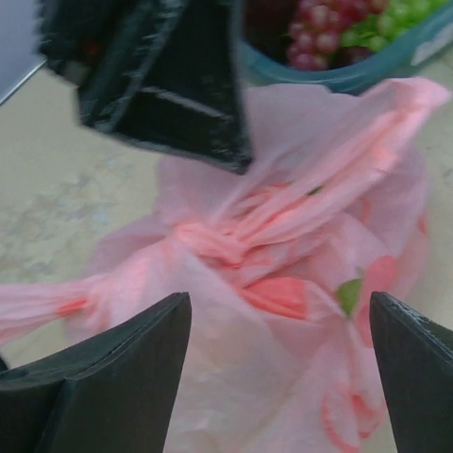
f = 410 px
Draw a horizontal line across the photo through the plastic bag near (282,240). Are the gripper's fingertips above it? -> No.
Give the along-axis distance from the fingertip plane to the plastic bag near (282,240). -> Close to 62mm.
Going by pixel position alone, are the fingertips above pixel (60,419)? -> Yes.
